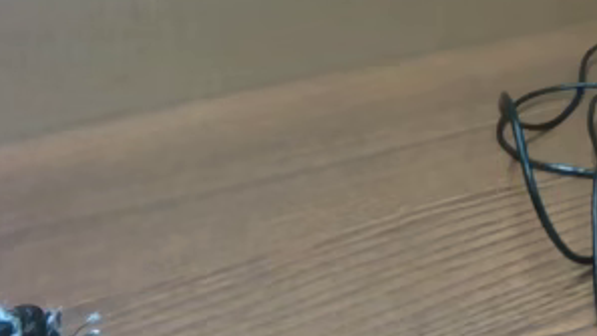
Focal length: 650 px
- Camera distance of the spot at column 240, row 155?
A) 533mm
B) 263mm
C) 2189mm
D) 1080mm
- A) 533mm
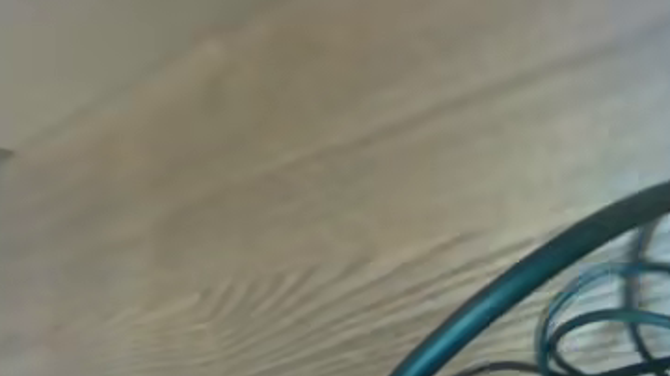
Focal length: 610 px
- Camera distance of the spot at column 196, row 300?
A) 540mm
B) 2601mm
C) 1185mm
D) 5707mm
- A) 540mm
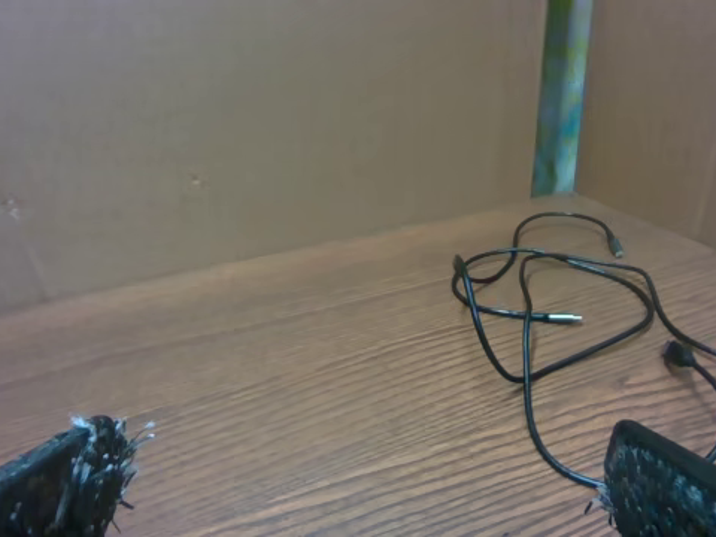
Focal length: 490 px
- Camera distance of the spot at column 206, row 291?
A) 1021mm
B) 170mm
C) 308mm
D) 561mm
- D) 561mm
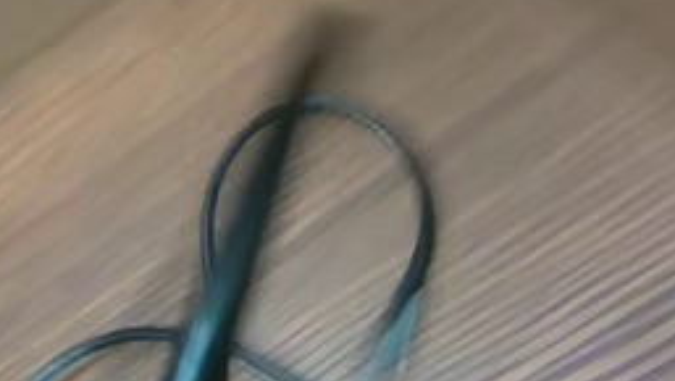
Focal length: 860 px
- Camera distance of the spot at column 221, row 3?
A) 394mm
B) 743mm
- A) 394mm
